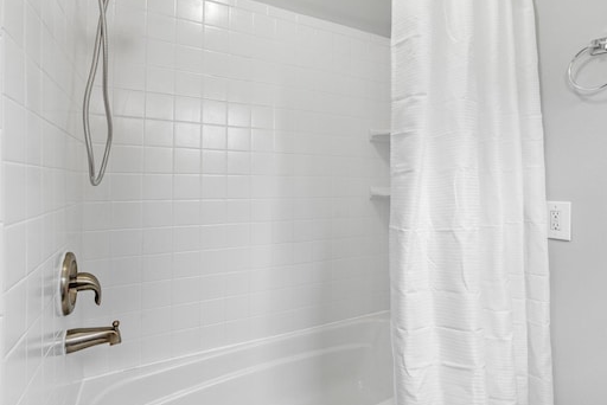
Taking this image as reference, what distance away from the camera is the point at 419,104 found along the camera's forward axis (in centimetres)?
90

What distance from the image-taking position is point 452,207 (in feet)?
3.08

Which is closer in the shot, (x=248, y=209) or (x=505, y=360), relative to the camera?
(x=505, y=360)

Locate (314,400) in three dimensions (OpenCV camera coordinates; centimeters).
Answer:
(6, 95, 179)

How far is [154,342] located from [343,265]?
97cm

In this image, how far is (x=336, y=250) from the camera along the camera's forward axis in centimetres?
197

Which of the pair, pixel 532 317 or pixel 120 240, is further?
pixel 120 240

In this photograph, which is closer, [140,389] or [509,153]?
[509,153]

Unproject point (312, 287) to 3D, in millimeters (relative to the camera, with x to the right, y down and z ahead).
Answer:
(51, 436, 1893)

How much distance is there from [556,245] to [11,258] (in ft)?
4.45

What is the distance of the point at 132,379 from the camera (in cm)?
142

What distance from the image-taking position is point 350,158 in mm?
2010

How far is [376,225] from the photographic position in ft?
6.98

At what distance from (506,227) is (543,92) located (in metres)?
0.48

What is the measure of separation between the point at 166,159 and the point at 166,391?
3.00ft

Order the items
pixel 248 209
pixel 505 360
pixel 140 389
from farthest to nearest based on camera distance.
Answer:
pixel 248 209, pixel 140 389, pixel 505 360

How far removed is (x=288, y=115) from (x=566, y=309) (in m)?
1.37

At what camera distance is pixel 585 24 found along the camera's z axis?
102 centimetres

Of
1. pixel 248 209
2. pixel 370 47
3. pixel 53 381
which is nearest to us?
pixel 53 381

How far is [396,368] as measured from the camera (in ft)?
3.17

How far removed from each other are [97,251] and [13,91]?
3.41 feet

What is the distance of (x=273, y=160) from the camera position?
175cm

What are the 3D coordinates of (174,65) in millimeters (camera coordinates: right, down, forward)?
(-535, -575, 1505)
